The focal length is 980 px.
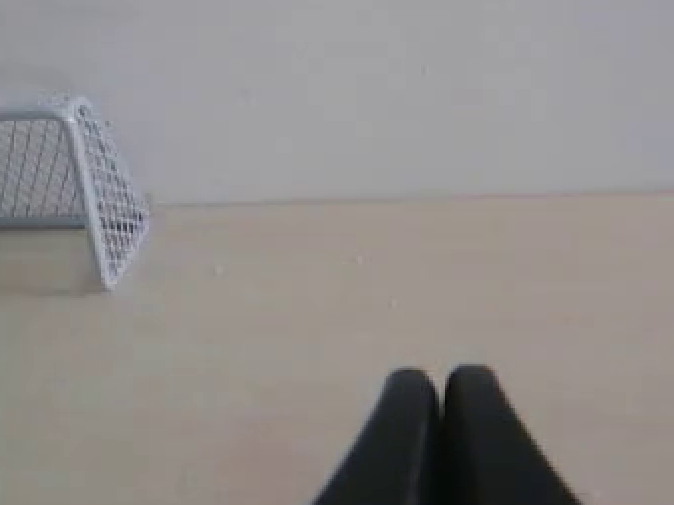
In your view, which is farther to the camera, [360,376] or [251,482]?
[360,376]

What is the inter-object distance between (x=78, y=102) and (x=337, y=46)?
0.539 ft

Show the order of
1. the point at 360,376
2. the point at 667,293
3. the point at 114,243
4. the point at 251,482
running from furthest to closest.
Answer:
the point at 114,243 > the point at 667,293 > the point at 360,376 > the point at 251,482

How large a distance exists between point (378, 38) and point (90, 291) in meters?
0.239

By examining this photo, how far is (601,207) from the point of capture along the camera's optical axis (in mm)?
670

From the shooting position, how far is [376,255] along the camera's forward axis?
0.637 m

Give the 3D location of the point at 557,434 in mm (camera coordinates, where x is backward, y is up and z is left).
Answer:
(-475, -88, -107)

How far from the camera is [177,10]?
635 mm

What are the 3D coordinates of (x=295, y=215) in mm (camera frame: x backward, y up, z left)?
(-695, 26, 29)

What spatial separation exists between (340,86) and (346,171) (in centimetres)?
6.7

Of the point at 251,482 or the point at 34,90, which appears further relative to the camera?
the point at 34,90

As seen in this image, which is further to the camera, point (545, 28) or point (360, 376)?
point (545, 28)

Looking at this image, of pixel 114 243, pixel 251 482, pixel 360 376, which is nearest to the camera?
pixel 251 482

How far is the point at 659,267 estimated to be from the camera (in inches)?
23.48

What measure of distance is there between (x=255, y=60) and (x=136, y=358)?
0.690ft

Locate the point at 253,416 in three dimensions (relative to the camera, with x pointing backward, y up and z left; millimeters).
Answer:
(-510, -82, 41)

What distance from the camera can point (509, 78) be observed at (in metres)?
0.635

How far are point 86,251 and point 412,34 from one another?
10.14 inches

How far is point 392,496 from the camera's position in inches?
3.44

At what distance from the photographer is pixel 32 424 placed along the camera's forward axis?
0.521m

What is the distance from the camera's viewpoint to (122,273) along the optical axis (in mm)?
644

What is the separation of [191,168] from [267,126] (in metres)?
0.066

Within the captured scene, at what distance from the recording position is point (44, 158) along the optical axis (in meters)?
0.669
